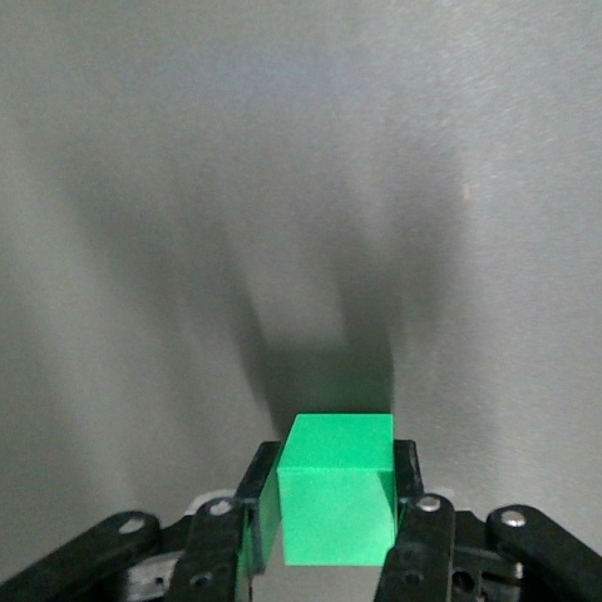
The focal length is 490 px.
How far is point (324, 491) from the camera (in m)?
0.144
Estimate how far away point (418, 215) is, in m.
0.156
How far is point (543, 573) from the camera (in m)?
0.093
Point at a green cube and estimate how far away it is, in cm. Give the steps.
Pixel: (335, 467)
Opposite edges: (336, 414), (336, 565)
Size in the image = 565 - 414 = 151 px
Physical size: about 4.7 cm
Depth = focal length * physical size / size in the image = 490 * 4.7 / 151 = 15.3 cm
